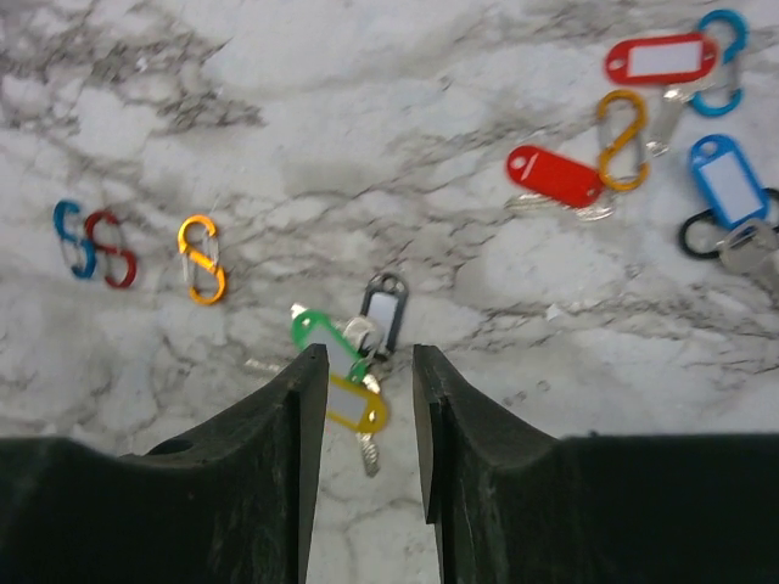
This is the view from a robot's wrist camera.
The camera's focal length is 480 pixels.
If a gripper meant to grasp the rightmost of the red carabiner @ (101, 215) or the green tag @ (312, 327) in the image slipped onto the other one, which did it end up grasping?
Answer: the red carabiner
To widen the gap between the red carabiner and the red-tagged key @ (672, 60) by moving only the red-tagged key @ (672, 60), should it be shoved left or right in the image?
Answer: right
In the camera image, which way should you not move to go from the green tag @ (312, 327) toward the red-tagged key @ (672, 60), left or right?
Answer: left
